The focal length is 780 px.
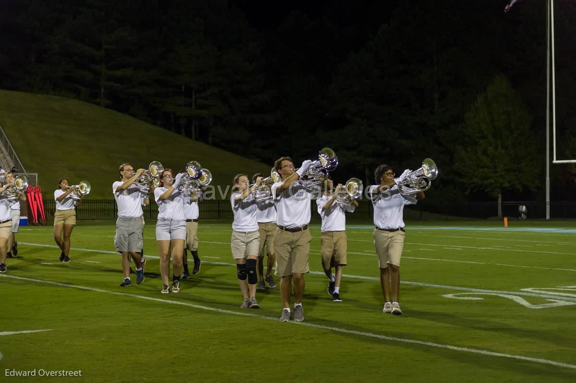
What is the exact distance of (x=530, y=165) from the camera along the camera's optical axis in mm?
52531

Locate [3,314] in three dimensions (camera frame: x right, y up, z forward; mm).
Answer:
(-3613, -1559, 9922)

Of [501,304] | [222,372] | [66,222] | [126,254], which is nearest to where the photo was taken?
[222,372]

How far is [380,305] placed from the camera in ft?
34.9

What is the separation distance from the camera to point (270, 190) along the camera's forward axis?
36.3 feet

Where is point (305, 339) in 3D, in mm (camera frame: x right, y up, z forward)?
(184, -1549, 8195)

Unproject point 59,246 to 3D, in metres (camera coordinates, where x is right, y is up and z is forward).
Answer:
(-5.04, -1.21, 17.28)

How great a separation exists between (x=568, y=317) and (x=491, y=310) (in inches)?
37.4

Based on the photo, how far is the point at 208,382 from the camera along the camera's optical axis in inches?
253

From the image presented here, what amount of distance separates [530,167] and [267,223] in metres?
43.2

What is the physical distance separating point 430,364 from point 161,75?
210 feet

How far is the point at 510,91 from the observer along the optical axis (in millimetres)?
51844

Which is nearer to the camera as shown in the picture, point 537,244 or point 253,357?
point 253,357

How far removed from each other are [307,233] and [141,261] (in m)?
4.60

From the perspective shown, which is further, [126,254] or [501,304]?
[126,254]

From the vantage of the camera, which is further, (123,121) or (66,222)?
(123,121)

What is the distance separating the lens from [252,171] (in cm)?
5447

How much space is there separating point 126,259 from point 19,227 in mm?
19057

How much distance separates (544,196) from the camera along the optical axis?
57.7 m

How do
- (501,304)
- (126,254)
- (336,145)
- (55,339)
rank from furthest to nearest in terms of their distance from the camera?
(336,145) → (126,254) → (501,304) → (55,339)

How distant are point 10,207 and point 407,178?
338 inches

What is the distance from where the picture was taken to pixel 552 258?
17641 millimetres

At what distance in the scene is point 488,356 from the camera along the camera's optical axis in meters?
7.35
